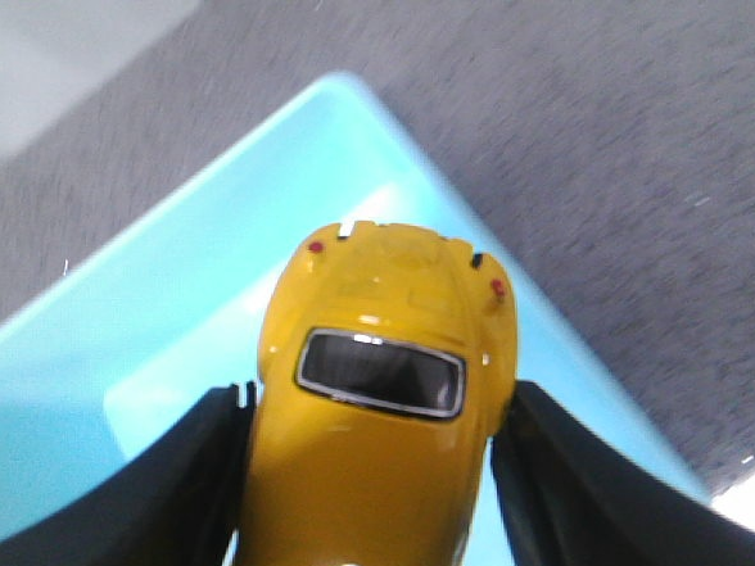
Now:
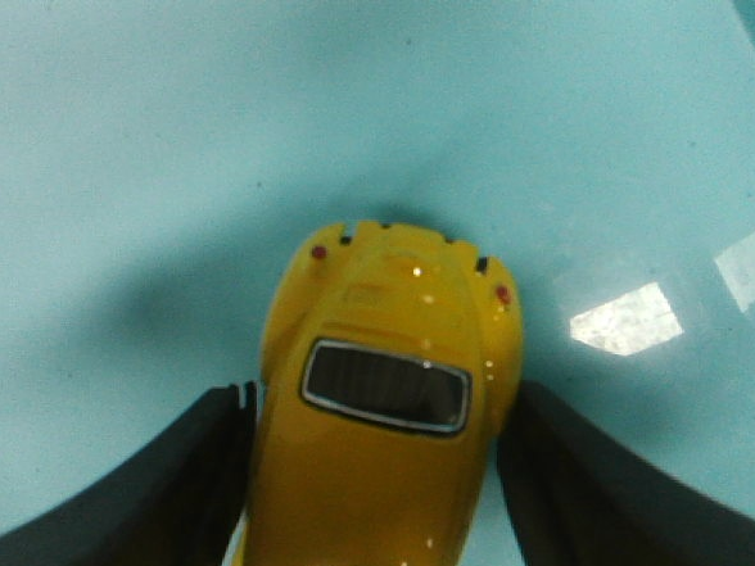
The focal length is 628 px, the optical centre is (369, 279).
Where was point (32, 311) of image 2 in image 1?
hidden
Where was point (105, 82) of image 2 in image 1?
hidden
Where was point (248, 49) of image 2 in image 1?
hidden
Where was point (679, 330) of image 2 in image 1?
hidden
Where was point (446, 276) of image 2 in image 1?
moved
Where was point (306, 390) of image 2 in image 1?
moved
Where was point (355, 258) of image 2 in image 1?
moved
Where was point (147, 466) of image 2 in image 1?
on the gripper
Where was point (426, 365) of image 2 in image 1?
moved
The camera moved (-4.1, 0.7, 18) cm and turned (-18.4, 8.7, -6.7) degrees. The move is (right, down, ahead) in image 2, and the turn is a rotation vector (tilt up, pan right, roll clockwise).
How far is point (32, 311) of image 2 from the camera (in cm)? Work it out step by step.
In image 1: hidden, so can't triangulate
Depth ~ 16.1 cm
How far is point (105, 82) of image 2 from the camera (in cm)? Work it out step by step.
In image 1: hidden, so can't triangulate
Depth ~ 15.3 cm
